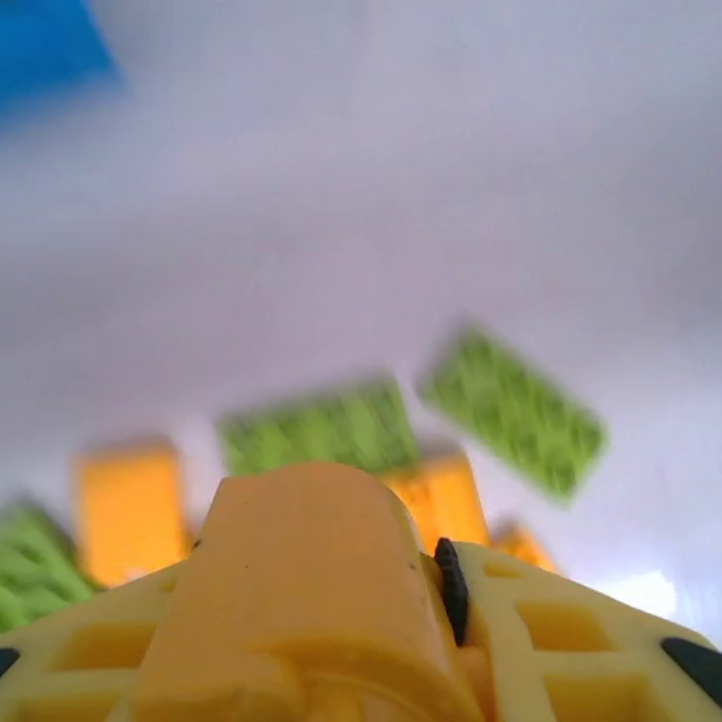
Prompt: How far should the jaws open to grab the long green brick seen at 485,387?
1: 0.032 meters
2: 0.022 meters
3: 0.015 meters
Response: 1

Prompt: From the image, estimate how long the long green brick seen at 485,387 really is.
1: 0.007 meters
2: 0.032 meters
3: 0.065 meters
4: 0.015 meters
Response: 3

